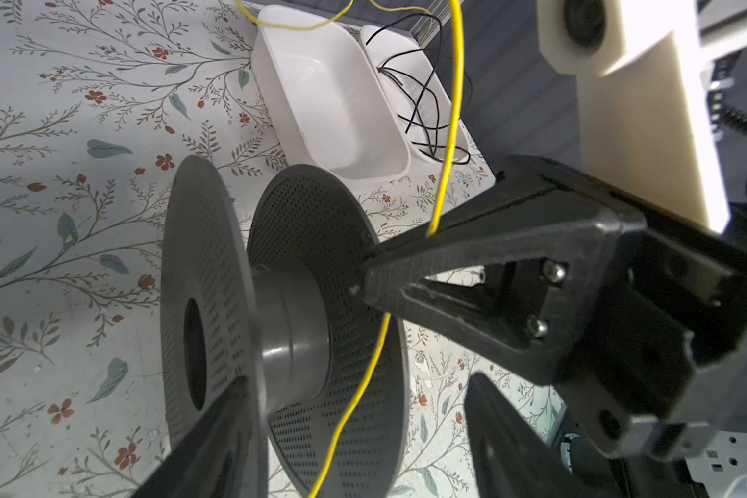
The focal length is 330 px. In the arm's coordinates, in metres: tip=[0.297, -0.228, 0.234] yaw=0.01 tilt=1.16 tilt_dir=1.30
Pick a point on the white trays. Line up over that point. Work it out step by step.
White trays: at (280, 113)
Going straight down, the gripper lands at: (198, 431)
Gap right in the image ~ 0.007 m
Gap up in the image ~ 0.283 m
Image right, in the arm's axes = (cos(yaw), sin(yaw)) = (cos(0.01), sin(0.01)) = (1.000, 0.010)
Image up, in the arm's axes = (-sin(yaw), cos(yaw)) = (-0.010, 1.000)
Move = gap right * image right + gap up * image up = 0.007 * (1.000, 0.010) + 0.283 * (-0.010, 1.000) = (0.004, 0.283) m
New position = tip + move = (0.297, -0.228) + (0.004, 0.283) = (0.301, 0.055) m
Length of the move = sqrt(0.004**2 + 0.283**2) = 0.283 m
Lined up before moving (within 0.02 m)? 0.283 >= 0.02, so no
